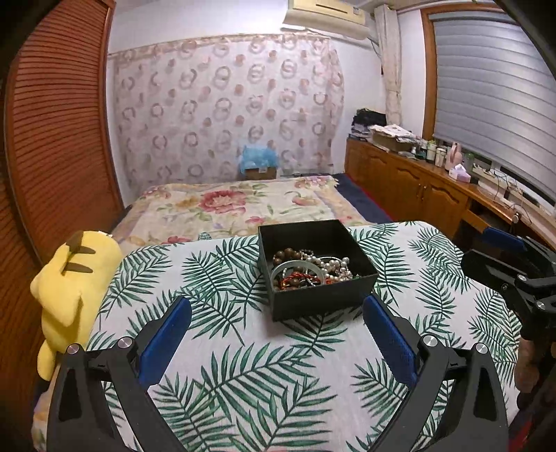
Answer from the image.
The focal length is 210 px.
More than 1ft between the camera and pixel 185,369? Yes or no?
No
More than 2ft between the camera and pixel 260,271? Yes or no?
No
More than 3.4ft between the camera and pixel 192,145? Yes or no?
Yes
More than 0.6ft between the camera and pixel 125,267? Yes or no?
Yes
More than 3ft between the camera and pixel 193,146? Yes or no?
Yes
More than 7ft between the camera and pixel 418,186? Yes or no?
No
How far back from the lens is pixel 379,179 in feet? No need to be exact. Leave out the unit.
6
